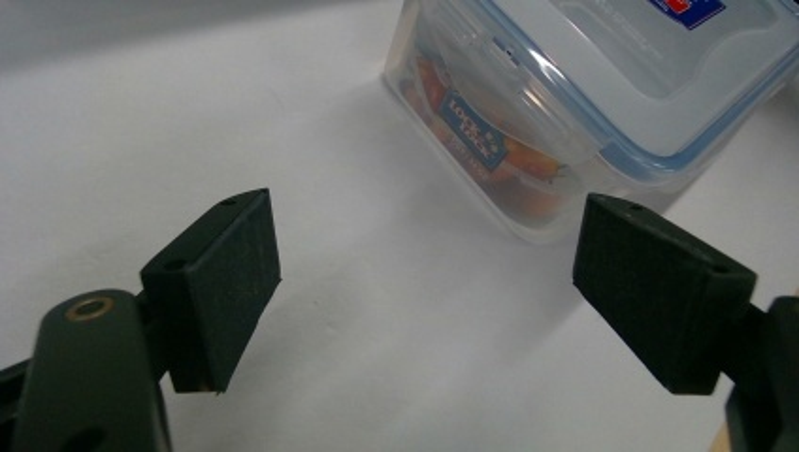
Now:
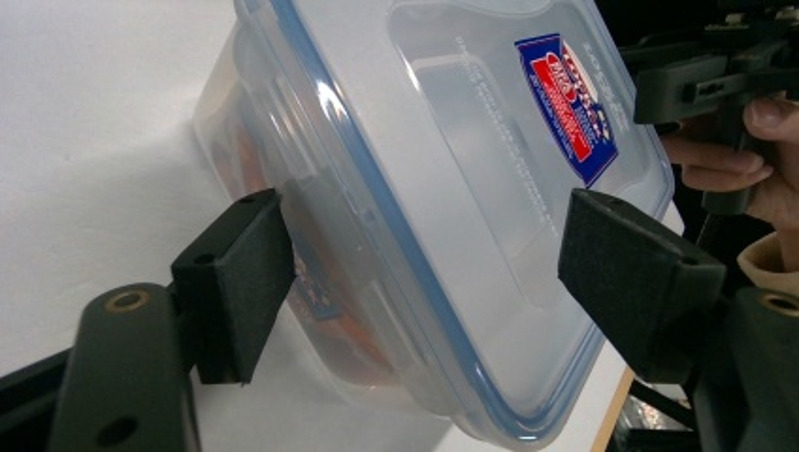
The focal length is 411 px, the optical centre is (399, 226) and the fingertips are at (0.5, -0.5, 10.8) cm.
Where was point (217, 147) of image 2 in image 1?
[403, 82]
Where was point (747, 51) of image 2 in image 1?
out of view
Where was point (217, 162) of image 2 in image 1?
[405, 93]
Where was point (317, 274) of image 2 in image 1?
[486, 127]
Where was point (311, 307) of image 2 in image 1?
[485, 163]
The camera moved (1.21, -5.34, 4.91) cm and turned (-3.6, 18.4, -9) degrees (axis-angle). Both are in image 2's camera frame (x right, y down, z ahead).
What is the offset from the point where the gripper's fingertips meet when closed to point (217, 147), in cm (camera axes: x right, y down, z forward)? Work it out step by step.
Same point in image 1: (403, 82)
Lens distortion: small
With the camera's turn undone = (403, 82) rotated by (3.6, -18.4, 9) degrees = (293, 37)
Disparity in y = 37 - 147 = -110 px
Pixels from centre = 37 - 226 = -189 px
Depth = (focal length × move down - pixels from centre × move ahead) / disparity = (411 × (-5.34) - (-189) × 4.91) / (-110) = (-2194.74 - (-927.99)) / (-110) = -1266.75 / (-110) = 11.5 cm
Right of the camera = (x - centre x) × depth / focal length = (217 - 399) × 11.5 / 411 = -5.1 cm
Down from the camera = (y - centre y) × depth / focal length = (147 - 226) × 11.5 / 411 = -2.2 cm
Offset = (right, down, depth) - fingertips = (-5.1, -2.2, 11.5) - (0.5, -0.5, 10.8) = (-5.6, -1.7, 0.7) cm
Would closing now pinch that exact spot? no
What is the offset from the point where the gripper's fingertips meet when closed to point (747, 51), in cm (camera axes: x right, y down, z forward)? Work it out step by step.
Same point in image 1: out of view, so can't triangulate
Depth ≈ 18.7 cm
Right of the camera ≈ 16.0 cm
Down from the camera ≈ -8.0 cm
Offset = (right, down, depth) - fingertips = (16.0, -8.0, 18.7) - (0.5, -0.5, 10.8) = (15.5, -7.5, 7.9) cm
Would closing now pinch that exact spot? no
